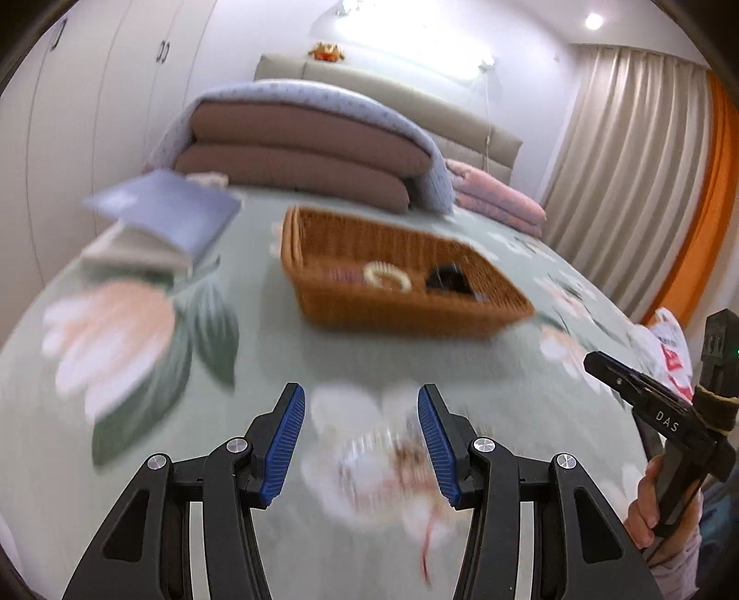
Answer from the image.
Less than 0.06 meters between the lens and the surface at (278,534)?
no
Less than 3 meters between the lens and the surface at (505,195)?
yes
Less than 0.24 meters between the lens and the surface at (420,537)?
yes
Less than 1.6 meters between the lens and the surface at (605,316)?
yes
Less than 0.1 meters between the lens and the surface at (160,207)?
no
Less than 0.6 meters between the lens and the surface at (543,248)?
no
